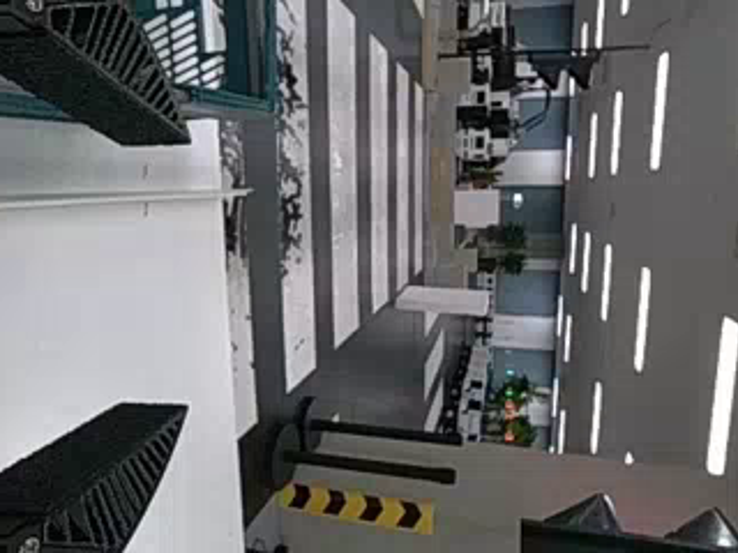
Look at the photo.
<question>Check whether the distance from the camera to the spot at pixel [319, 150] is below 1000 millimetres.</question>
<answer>Nope.</answer>
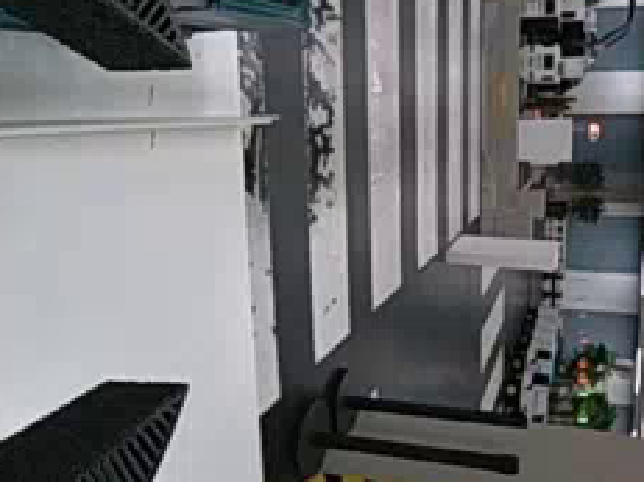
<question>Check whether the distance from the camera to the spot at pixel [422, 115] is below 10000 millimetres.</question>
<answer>Yep.</answer>
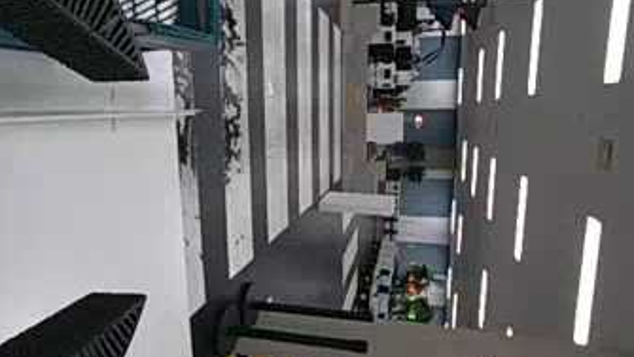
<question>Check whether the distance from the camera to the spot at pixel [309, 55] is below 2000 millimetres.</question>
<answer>Nope.</answer>
